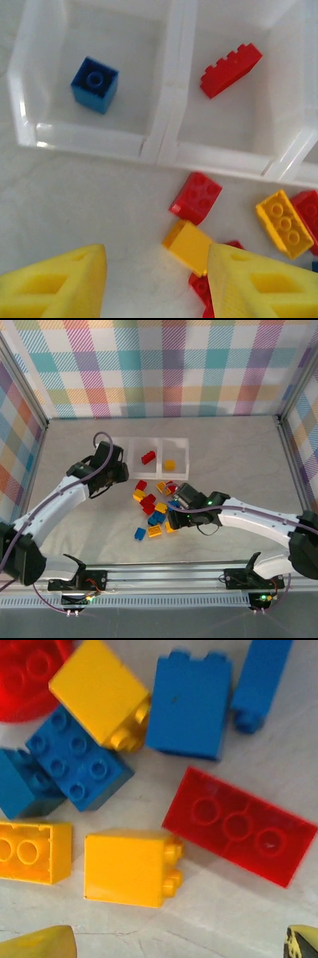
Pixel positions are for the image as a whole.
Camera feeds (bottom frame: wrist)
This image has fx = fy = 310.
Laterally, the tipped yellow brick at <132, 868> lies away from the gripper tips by 21 mm left.
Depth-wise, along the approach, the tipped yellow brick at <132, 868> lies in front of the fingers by 52 mm.
